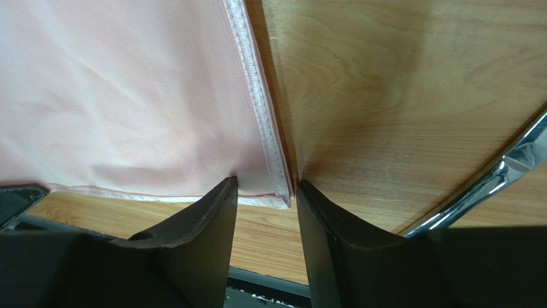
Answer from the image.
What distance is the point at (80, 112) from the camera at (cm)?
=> Depth: 17.0 cm.
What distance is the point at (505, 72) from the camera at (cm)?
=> Depth: 9.1 cm.
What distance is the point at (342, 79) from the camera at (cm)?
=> Depth: 10.9 cm.
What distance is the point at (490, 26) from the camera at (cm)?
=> Depth: 8.4 cm.
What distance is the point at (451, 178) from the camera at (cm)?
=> Depth: 12.1 cm.
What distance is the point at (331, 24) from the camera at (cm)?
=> Depth: 9.8 cm.
